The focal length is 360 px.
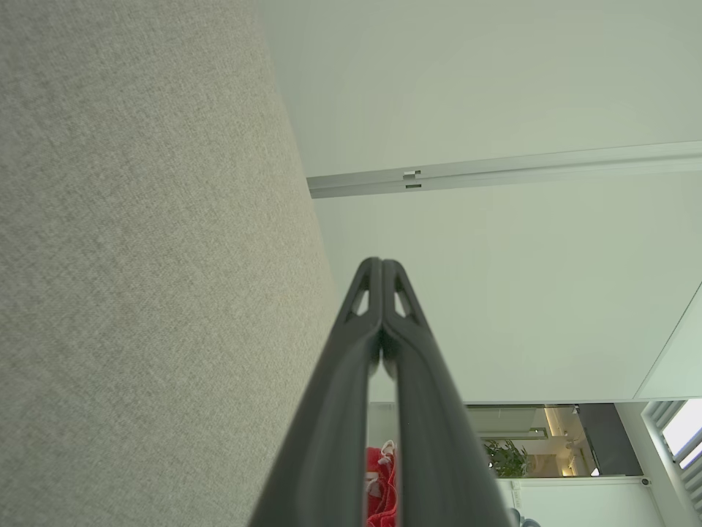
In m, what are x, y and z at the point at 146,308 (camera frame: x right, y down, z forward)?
(-0.088, 0.019, 0.157)

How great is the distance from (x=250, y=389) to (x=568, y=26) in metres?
0.67

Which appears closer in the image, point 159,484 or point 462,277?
point 159,484

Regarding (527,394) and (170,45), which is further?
(527,394)

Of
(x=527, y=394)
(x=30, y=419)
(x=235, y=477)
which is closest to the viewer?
(x=30, y=419)

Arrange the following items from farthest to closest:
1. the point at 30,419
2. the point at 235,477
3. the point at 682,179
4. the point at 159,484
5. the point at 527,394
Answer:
the point at 527,394, the point at 682,179, the point at 235,477, the point at 159,484, the point at 30,419

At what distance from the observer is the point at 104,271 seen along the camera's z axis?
0.455ft

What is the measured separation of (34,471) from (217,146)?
6.49 inches

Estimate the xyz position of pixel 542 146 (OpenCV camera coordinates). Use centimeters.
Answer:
(36.3, -22.3, 64.5)

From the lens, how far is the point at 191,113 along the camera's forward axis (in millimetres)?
185

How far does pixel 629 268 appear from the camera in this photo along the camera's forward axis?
79.8cm

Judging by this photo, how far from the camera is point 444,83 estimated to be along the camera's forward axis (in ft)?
1.96

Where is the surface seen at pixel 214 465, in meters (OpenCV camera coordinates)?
(-0.075, 0.110, 0.199)

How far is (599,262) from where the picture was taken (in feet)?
2.62

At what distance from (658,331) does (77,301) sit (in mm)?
1226

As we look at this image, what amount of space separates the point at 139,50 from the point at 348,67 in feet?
1.69

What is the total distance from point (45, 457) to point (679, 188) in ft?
3.17

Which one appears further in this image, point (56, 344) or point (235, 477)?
point (235, 477)

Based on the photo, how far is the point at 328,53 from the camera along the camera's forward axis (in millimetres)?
588

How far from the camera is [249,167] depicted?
239mm

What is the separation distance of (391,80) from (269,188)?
0.45 m

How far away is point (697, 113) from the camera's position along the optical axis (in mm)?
578

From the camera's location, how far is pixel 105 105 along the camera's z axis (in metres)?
0.14
